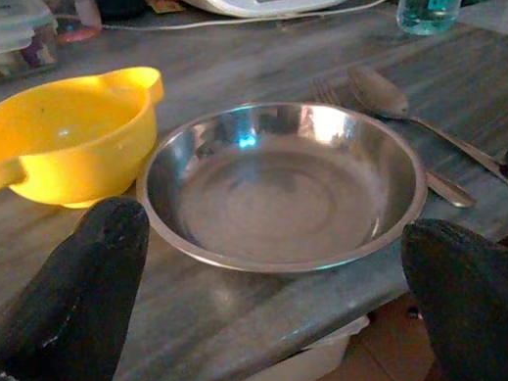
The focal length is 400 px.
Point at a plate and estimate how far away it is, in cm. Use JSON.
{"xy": [280, 189], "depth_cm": 25.5}
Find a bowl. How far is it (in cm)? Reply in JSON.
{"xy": [56, 134], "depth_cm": 28.2}
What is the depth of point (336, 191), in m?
0.25
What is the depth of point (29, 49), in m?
0.43
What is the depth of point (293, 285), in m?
0.20
